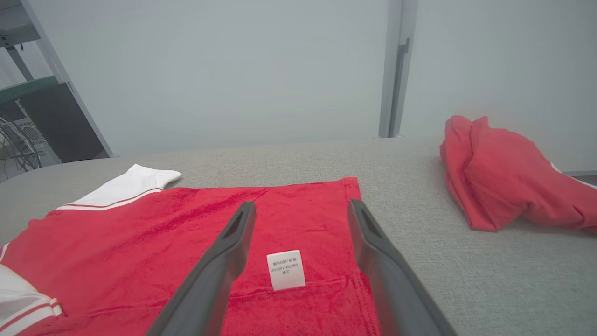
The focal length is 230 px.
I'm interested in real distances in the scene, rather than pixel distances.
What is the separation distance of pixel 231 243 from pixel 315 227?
0.164 m

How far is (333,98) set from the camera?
26.63 inches

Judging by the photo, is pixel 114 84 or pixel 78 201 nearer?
pixel 78 201

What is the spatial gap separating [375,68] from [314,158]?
0.415 meters

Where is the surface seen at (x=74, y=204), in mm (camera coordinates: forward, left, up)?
(311, 312, -25)

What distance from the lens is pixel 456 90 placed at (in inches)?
25.00

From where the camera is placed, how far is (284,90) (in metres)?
0.675

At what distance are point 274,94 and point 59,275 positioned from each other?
0.614 meters

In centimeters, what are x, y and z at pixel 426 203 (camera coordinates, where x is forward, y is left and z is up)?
(26.0, -14.7, -1.9)

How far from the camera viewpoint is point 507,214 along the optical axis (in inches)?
8.33

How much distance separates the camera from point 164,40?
624 millimetres

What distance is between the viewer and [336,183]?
29.1 centimetres

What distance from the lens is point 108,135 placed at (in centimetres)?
81.6

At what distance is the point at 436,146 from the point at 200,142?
0.716 m

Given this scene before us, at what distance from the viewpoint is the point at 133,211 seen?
10.92 inches

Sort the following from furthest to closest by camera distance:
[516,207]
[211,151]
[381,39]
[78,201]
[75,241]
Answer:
[381,39]
[211,151]
[78,201]
[75,241]
[516,207]

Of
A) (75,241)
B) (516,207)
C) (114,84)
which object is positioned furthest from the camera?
(114,84)

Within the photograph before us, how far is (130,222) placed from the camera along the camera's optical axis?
10.46 inches

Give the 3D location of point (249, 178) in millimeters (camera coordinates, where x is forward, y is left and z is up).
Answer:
(337, 71, 12)

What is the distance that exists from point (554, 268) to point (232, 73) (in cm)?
74.2

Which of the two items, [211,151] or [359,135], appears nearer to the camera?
[211,151]

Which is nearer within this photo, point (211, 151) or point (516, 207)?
point (516, 207)

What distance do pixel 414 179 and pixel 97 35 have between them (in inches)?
35.37
